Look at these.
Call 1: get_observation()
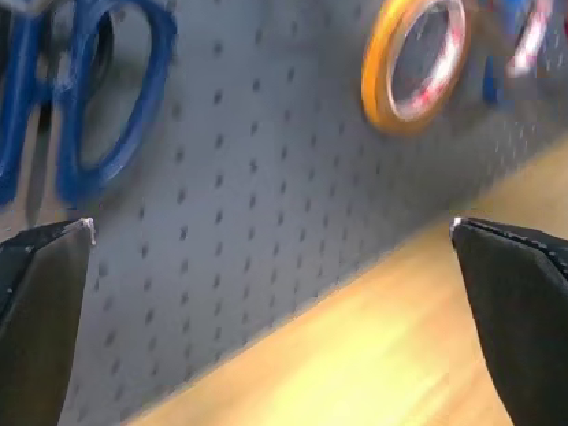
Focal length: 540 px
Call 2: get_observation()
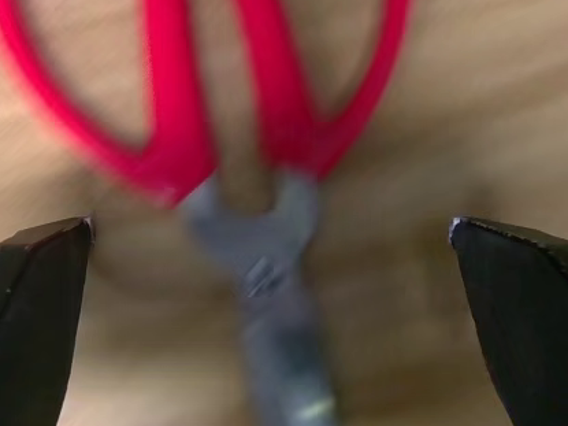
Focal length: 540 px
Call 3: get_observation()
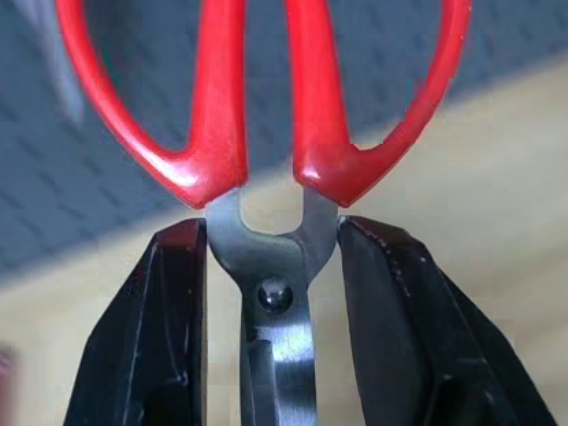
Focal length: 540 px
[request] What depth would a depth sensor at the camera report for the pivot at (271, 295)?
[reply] 0.099 meters
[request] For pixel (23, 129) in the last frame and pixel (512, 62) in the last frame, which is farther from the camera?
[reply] pixel (512, 62) in the last frame
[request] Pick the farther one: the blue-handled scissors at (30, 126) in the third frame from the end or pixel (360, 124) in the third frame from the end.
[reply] pixel (360, 124) in the third frame from the end
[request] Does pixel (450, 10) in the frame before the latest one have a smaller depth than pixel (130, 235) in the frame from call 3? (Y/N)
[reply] Y
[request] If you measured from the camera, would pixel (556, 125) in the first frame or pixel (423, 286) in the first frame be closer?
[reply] pixel (423, 286) in the first frame
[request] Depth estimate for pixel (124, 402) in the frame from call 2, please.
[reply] 0.099 meters
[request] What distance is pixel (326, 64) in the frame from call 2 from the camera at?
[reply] 0.113 meters
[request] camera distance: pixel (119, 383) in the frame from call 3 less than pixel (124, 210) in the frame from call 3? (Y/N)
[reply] Y
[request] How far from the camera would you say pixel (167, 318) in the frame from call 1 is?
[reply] 0.316 meters
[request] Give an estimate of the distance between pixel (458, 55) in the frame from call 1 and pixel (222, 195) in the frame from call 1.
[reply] 0.190 meters
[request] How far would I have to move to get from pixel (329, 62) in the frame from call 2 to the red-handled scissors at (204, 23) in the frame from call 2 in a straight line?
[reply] 0.027 meters
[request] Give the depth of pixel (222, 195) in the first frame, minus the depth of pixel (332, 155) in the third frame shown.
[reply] 0.202 meters
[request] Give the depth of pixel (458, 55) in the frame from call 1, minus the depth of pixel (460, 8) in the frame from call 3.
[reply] 0.260 meters
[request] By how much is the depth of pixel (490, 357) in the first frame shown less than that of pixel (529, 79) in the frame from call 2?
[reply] 0.023 meters
